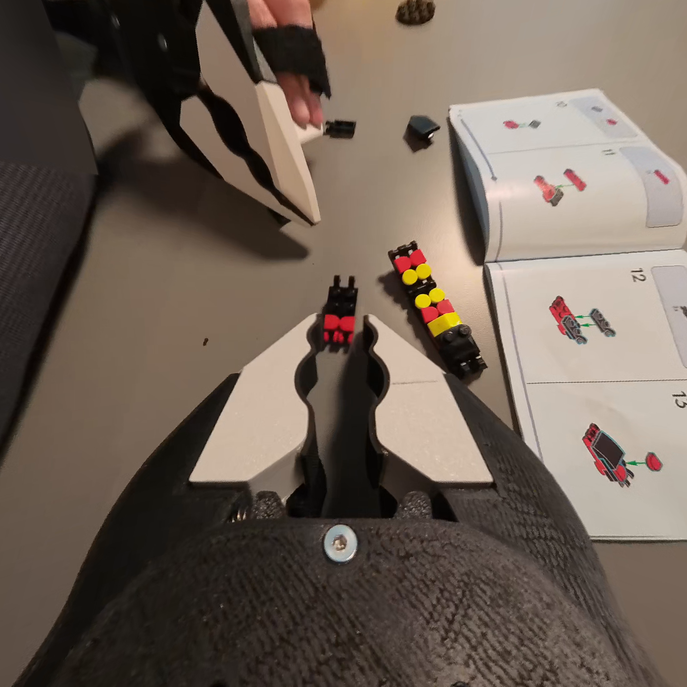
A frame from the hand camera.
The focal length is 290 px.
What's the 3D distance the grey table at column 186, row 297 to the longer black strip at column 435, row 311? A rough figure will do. 6 in.
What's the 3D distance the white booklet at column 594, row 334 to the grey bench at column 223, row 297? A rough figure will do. 8 in.
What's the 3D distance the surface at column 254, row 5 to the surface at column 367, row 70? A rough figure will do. 5 in.
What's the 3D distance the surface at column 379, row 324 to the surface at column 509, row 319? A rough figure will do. 3 in.
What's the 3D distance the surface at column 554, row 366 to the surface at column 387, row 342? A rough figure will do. 4 in.
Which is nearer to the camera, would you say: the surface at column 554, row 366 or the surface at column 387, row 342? The surface at column 387, row 342.
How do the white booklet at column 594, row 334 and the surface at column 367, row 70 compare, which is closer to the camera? The white booklet at column 594, row 334.
